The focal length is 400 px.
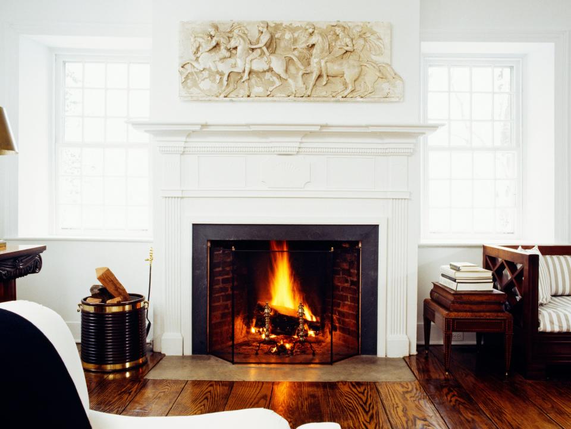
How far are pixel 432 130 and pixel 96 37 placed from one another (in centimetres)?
297

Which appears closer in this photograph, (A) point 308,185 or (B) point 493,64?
(A) point 308,185

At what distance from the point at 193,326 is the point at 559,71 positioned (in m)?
3.86

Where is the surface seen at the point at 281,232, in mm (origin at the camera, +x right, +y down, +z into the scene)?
(-35, 144, 3188)

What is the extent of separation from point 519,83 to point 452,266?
2132mm

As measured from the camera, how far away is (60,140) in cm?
387

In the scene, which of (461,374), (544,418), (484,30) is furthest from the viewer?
(484,30)

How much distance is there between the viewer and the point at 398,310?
3184 millimetres

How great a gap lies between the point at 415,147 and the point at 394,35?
2.97 ft

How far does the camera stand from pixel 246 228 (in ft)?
10.5

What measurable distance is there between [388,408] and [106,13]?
12.4 feet

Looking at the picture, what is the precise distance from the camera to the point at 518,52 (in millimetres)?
3791

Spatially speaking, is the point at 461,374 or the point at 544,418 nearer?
the point at 544,418

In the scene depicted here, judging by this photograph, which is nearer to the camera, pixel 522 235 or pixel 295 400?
pixel 295 400

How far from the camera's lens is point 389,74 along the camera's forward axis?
3178mm

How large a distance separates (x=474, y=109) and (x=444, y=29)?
842mm

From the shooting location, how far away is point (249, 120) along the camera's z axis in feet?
10.5

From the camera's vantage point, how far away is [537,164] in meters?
3.74

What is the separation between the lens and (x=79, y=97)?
386 centimetres

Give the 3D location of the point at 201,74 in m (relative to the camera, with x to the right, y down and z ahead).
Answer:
(-0.66, -1.11, 3.19)

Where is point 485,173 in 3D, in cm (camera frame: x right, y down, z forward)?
(195, -40, 390)

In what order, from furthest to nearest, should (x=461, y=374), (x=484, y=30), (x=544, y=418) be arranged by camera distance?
(x=484, y=30), (x=461, y=374), (x=544, y=418)

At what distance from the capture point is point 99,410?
2.23 meters
